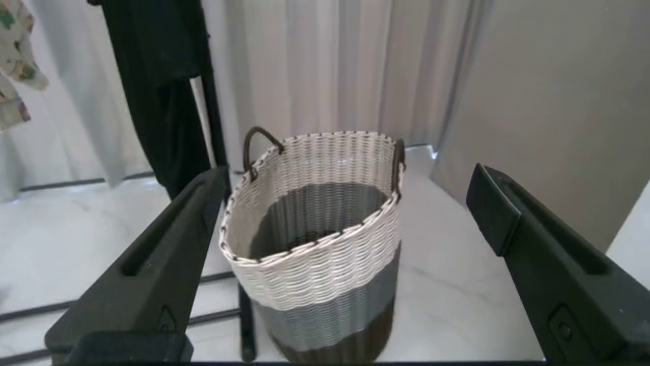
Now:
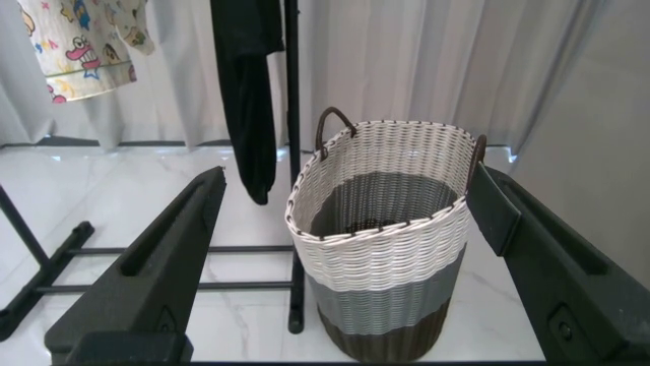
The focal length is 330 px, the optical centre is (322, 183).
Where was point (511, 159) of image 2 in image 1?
[433, 156]
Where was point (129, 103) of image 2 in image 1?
[27, 143]
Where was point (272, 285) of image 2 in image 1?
[220, 315]
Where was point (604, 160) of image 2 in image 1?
[507, 148]
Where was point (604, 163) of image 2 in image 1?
[507, 150]
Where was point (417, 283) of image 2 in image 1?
[360, 288]
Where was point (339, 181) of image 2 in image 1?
[274, 199]
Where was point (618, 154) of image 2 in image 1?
[516, 141]
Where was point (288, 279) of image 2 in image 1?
[235, 306]
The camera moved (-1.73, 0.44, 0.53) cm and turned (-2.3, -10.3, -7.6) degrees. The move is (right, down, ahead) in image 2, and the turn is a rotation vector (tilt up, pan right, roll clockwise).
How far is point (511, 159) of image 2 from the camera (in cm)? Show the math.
In image 1: (433, 156)
Lens distortion: small
Corrected for the turn = (433, 156) rotated by (2.3, 10.3, 7.6) degrees = (508, 160)
Shift in x = 508 - 511 = -3 px, too small to triangulate
Depth by eye: about 155.1 cm
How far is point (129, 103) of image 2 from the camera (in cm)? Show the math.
In image 1: (27, 143)
Lens distortion: small
Corrected for the turn = (27, 143) rotated by (2.3, 10.3, 7.6) degrees = (125, 105)
Shift in x = 125 - 129 = -4 px, too small to triangulate
Depth by eye: about 146.6 cm
